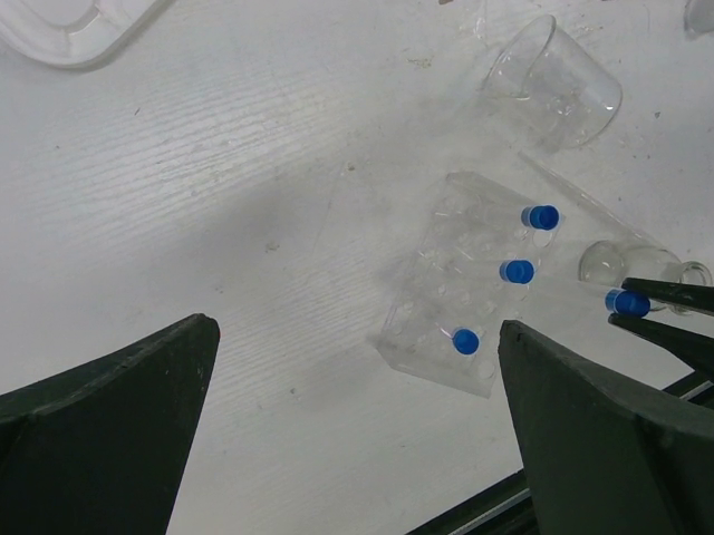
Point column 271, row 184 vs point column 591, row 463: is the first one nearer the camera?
no
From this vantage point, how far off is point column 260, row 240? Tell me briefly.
Approximately 30.6 centimeters.
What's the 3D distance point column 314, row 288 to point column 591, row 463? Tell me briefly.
Straight line: 24.6 centimeters.
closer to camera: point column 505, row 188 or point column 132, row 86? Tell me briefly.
Point column 132, row 86.
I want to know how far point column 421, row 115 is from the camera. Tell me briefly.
The camera is 31.6 centimeters from point column 421, row 115.
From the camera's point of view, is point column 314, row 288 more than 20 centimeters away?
yes
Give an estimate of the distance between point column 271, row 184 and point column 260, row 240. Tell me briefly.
Somewhere around 3.5 centimeters.
